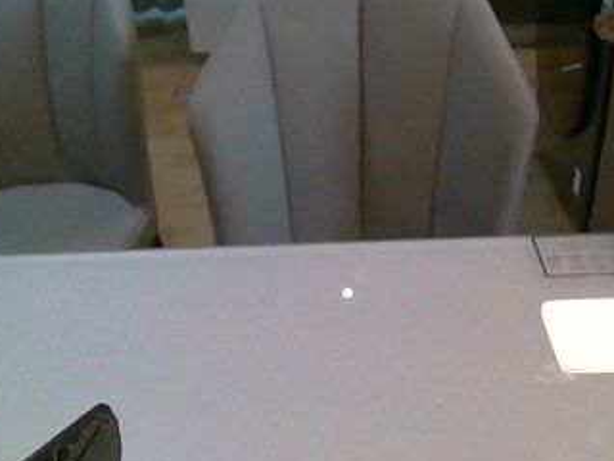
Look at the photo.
Check if pixel [219, 193] is closer to camera than pixel [141, 218].
=> Yes.
Which is closer to where the photo was taken from, pixel [538, 448] or pixel [390, 37]?
=> pixel [538, 448]
How far do you reckon pixel [219, 193] is from pixel [267, 390], in meters? Leave out the unit.
=> 0.445
Camera distance of pixel [267, 390], in meters? Leave out the unit.
=> 0.642
What's the distance to pixel [605, 404] from the camera position, in meters? Leave out the unit.
=> 0.597
